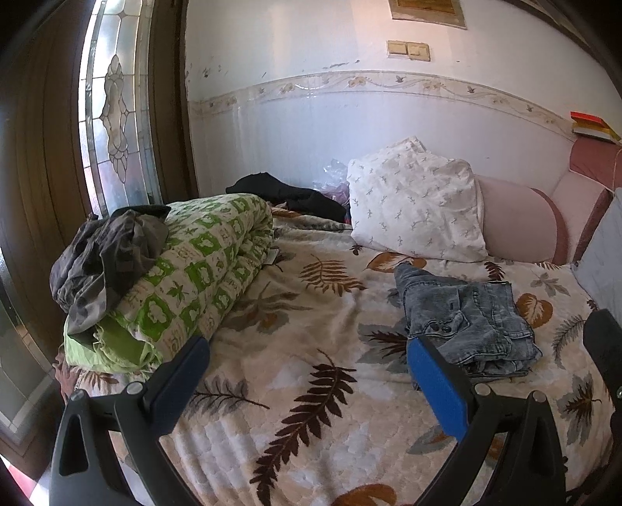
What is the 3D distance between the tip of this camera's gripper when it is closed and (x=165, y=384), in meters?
0.081

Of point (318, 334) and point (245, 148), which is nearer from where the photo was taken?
point (318, 334)

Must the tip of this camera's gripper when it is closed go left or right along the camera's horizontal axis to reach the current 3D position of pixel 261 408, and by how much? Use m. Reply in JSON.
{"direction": "left", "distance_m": 0.052}

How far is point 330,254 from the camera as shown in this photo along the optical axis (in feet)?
1.892

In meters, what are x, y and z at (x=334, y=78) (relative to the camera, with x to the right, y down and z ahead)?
(0.109, -0.746, 0.718)

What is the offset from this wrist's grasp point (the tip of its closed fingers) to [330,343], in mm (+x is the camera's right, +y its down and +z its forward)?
(34, 75, 206)

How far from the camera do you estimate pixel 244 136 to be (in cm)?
96.0

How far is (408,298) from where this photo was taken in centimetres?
34.0

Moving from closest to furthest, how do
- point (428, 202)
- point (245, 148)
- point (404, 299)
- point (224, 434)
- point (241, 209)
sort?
point (224, 434) < point (404, 299) < point (241, 209) < point (428, 202) < point (245, 148)

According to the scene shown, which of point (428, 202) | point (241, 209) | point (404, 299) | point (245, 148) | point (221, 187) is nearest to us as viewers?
point (404, 299)

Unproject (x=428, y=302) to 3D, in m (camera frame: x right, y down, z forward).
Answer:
(0.178, 0.051, 0.315)

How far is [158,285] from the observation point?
0.230 meters

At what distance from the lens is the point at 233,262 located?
435 mm

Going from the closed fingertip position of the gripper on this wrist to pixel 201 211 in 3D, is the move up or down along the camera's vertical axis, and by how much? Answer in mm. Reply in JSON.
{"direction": "up", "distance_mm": 133}

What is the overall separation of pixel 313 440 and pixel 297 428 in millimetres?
22

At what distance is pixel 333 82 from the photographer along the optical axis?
73.0 cm

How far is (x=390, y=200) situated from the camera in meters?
0.563

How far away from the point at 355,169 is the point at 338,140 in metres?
0.277

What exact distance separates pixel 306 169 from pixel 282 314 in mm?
757

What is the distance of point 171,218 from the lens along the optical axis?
16.10 inches

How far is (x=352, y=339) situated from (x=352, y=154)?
2.524ft

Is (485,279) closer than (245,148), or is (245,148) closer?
(485,279)

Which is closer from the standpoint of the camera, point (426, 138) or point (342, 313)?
point (342, 313)

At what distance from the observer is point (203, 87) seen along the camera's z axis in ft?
2.865

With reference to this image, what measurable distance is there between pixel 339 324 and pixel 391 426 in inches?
7.25

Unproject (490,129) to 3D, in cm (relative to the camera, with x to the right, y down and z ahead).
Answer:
(71.3, -53.3, 59.9)

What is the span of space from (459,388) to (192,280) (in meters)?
0.285
